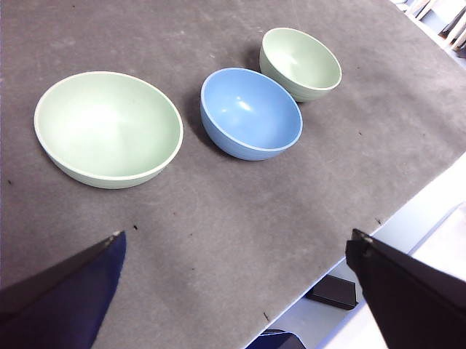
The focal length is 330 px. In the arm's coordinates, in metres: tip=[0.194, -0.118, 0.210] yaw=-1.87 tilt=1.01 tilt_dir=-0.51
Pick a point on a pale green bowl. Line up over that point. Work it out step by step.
Pale green bowl: at (109, 129)
Going straight down, the gripper lands at: (165, 336)
Offset right in the picture ~ -0.092 m
Offset up in the picture ~ 0.211 m
Picture right, in the arm's axes = (cos(yaw), sin(yaw)) = (cos(-1.87), sin(-1.87)) = (-0.295, -0.956)
Picture up, in the arm's axes = (-sin(yaw), cos(yaw)) = (0.956, -0.295)
Move = offset right * picture right + offset up * picture up = -0.092 * (-0.295, -0.956) + 0.211 * (0.956, -0.295) = (0.229, 0.026) m
Goal = tip + move = (0.194, -0.118) + (0.229, 0.026) = (0.423, -0.092) m
Distance to move = sqrt(0.229**2 + 0.026**2) = 0.230 m
Lined up already (within 0.02 m)? 0.230 >= 0.02, so no
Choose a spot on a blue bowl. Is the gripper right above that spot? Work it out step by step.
Blue bowl: at (251, 116)
Going straight down, the gripper lands at: (165, 336)
Offset right in the picture ~ 0.084 m
Offset up in the picture ~ 0.290 m
Picture right, in the arm's axes = (cos(yaw), sin(yaw)) = (cos(-1.87), sin(-1.87)) = (-0.295, -0.956)
Picture up, in the arm's axes = (-sin(yaw), cos(yaw)) = (0.956, -0.295)
Move = offset right * picture right + offset up * picture up = 0.084 * (-0.295, -0.956) + 0.290 * (0.956, -0.295) = (0.252, -0.166) m
Goal = tip + move = (0.194, -0.118) + (0.252, -0.166) = (0.446, -0.284) m
Distance to move = sqrt(0.252**2 + (-0.166)**2) = 0.302 m
Lined up (within 0.02 m)? 0.302 >= 0.02, so no
